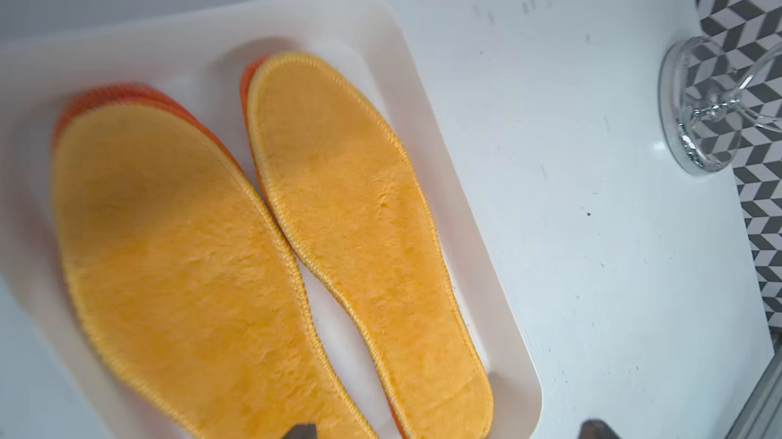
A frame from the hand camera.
[INFO] shift to point the gripper at the shallow white plastic tray seen at x=214, y=39: left: 105 millimeters, up: 80 millimeters
[INFO] the insole seen at x=184, y=283 fingertip range: 134 millimeters
[INFO] forward gap from the fingertips along the gripper's pointing direction to the shallow white plastic tray seen at x=214, y=39: 139 millimeters
